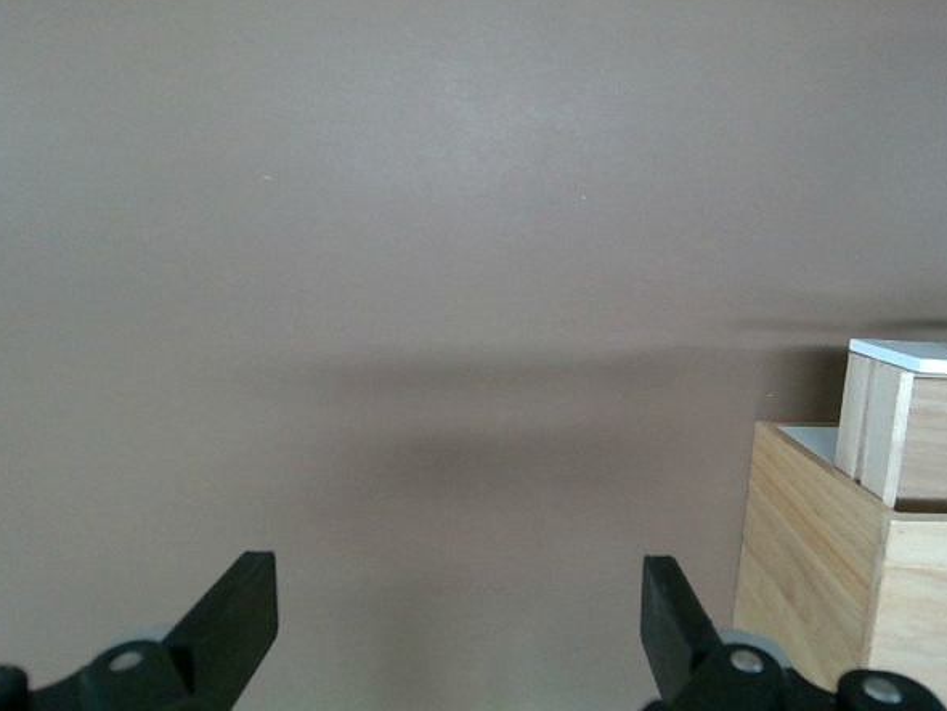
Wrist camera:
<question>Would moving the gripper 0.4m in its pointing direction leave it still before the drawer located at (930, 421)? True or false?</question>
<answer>False</answer>
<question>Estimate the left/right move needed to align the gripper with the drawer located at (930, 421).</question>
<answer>Right 12.2in</answer>
